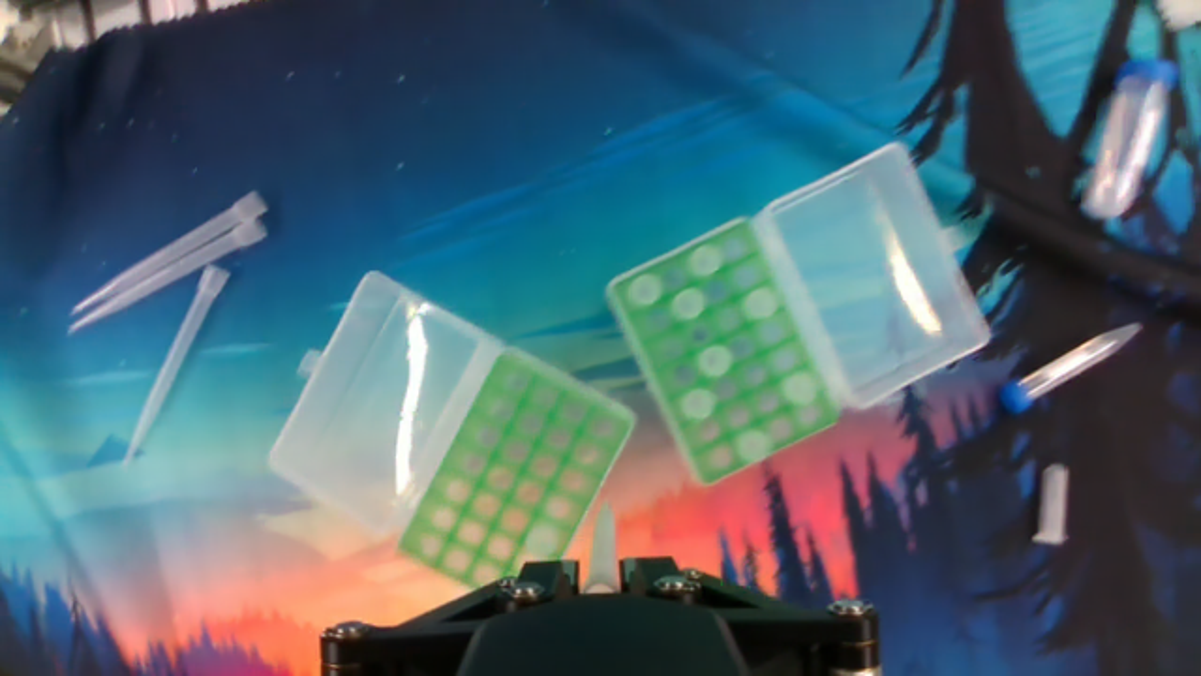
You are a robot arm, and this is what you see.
> Should someone behind the camera, looking the same way, grab the lid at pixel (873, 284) with their right or left hand to avoid reaching across their body?
[A] left [B] right
B
> Is the lid most distant from the right or left edge of the photo?
[A] left [B] right
A
